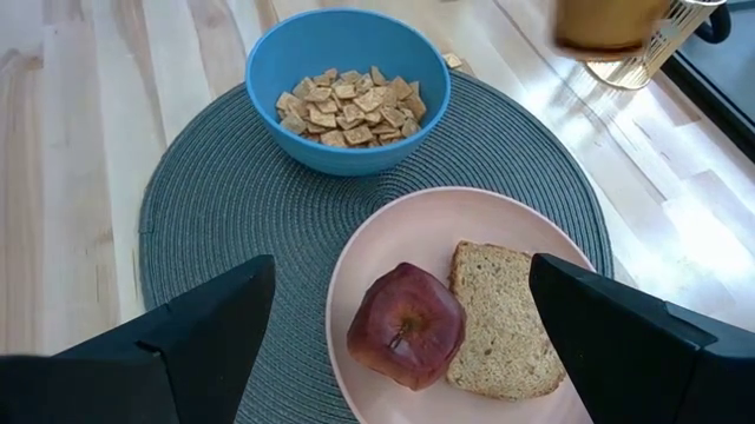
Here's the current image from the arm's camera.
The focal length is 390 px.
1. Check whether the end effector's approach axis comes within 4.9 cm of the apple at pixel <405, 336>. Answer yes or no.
No
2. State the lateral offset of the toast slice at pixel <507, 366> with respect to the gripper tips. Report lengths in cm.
right 7.1
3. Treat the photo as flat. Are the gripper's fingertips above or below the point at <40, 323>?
Above
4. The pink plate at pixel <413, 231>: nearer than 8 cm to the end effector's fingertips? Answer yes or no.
No
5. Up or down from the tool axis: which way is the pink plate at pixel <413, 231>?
down
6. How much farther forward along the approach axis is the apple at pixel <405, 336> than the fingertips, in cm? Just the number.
6.1
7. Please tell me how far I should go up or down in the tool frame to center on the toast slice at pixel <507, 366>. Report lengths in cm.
down 12.2
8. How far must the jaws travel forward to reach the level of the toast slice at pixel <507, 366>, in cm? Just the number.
9.6
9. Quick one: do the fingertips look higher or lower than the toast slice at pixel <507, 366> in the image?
Higher
